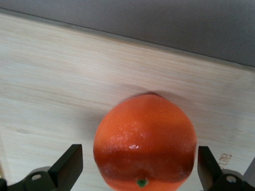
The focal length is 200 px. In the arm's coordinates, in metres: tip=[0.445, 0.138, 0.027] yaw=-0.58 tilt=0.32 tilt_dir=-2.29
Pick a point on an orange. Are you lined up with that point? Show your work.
Orange: at (145, 146)
Where the gripper would land: (140, 156)
Error right in the image ≈ 0.008 m
Error up in the image ≈ 0.037 m
Image right, in the arm's axes = (cos(yaw), sin(yaw)) = (cos(-0.58), sin(-0.58)) = (0.836, -0.548)
Image up, in the arm's axes = (-sin(yaw), cos(yaw)) = (0.548, 0.836)
Move = error right * image right + error up * image up = 0.008 * (0.836, -0.548) + 0.037 * (0.548, 0.836) = (0.027, 0.027) m
Goal = tip + move = (0.445, 0.138) + (0.027, 0.027) = (0.472, 0.165) m
Length of the move = sqrt(0.027^2 + 0.027^2) = 0.038 m
Lined up (within 0.02 m)? 0.038 >= 0.02, so no
